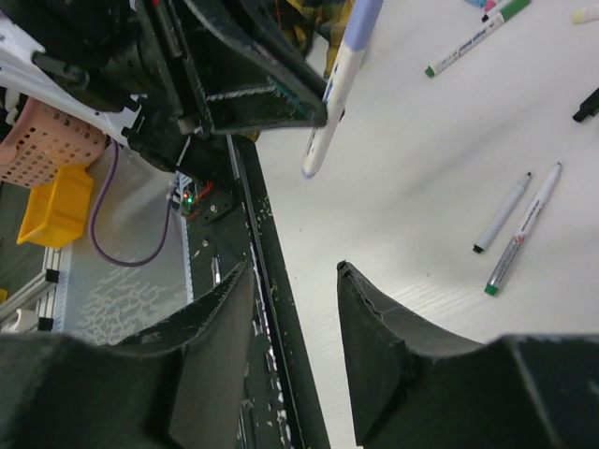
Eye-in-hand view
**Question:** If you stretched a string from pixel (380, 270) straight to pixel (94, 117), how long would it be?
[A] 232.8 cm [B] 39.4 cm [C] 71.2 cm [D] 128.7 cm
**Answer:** B

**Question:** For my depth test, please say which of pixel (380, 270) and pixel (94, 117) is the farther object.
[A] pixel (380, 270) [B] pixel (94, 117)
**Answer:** B

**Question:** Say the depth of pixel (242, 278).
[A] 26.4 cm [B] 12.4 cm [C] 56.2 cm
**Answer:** B

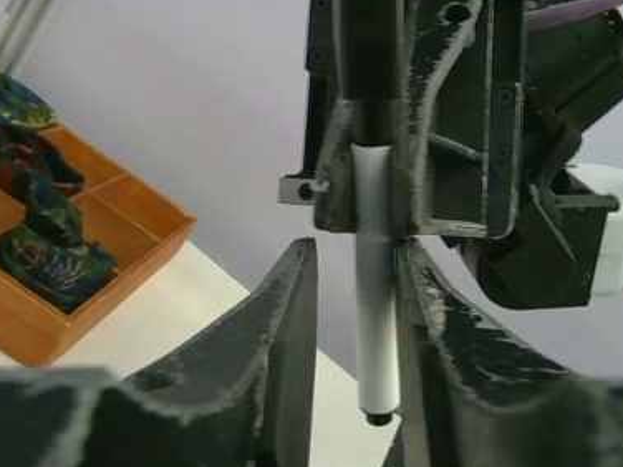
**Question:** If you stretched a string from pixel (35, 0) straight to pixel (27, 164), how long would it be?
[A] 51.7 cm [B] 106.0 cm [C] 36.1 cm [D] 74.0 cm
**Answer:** C

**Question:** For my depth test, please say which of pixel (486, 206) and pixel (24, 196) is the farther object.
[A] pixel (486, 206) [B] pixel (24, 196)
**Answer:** B

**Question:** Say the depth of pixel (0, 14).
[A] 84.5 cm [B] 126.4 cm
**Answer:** A

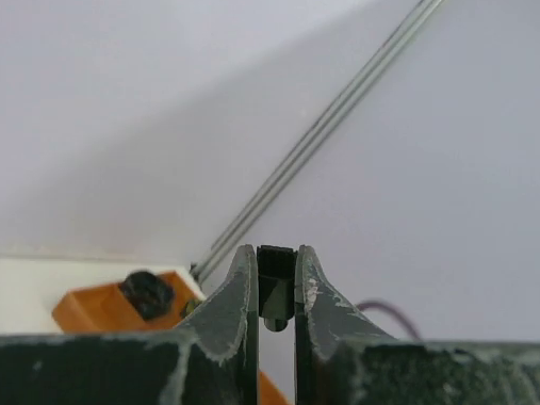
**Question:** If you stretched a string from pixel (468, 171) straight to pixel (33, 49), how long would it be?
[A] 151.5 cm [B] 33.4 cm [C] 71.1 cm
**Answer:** C

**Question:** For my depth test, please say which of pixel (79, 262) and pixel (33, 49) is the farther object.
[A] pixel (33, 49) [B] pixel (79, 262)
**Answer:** B

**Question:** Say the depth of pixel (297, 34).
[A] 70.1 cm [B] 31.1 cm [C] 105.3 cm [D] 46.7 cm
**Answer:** A

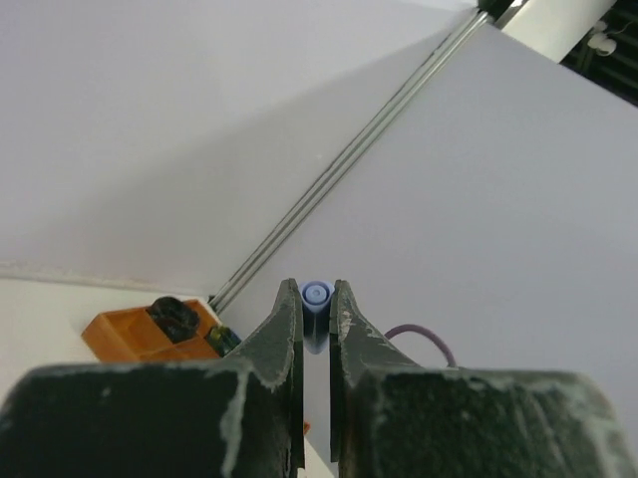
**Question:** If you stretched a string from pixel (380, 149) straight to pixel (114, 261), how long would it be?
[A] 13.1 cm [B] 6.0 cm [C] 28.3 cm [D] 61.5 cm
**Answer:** D

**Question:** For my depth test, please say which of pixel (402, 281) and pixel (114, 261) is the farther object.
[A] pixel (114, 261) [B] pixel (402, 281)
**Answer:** B

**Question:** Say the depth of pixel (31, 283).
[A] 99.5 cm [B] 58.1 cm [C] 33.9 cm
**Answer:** B

